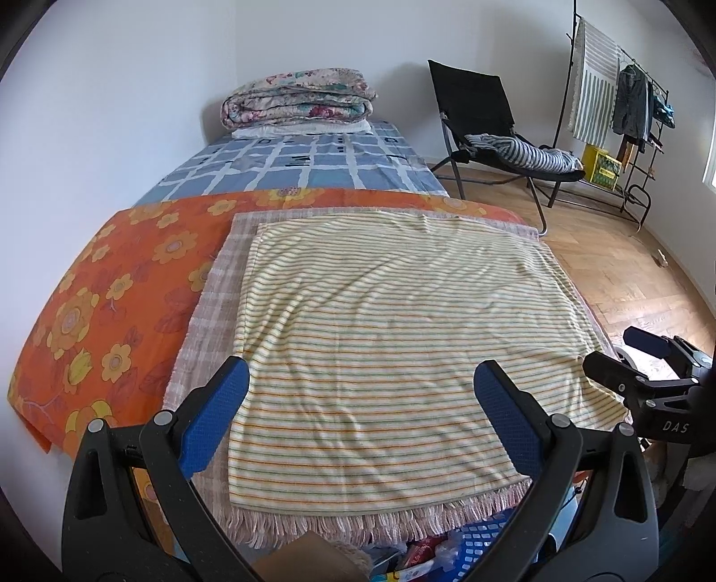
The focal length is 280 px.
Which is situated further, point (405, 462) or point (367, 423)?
point (367, 423)

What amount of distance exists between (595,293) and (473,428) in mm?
1156

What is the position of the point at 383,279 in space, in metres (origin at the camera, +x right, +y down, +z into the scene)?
(0.035, -0.005, 0.393)

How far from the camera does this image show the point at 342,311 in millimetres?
345

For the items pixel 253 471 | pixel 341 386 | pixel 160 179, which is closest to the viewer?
pixel 253 471

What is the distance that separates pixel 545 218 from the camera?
136.8 centimetres

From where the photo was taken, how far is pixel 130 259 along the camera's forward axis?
1.396 feet

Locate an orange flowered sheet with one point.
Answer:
(116, 308)

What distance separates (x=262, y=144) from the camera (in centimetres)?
103.9

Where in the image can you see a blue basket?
(483, 537)

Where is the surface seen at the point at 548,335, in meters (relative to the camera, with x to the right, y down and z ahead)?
(0.286, 0.080, 0.340)

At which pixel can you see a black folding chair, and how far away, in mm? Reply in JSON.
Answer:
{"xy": [492, 121], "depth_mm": 1307}

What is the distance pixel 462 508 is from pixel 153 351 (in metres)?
0.41

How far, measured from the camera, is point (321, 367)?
0.945ft

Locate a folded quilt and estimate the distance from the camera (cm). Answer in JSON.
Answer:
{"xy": [300, 98], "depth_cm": 105.8}

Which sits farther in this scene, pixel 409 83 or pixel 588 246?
pixel 409 83

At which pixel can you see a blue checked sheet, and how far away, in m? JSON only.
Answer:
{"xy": [304, 165], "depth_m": 0.828}

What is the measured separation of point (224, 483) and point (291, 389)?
12.5cm

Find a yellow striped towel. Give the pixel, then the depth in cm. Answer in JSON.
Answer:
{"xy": [394, 340], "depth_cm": 32.1}

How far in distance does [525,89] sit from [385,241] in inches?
78.07

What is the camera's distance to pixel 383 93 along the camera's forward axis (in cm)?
148.3

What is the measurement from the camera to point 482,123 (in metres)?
1.30

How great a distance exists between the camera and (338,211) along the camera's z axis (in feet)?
1.68
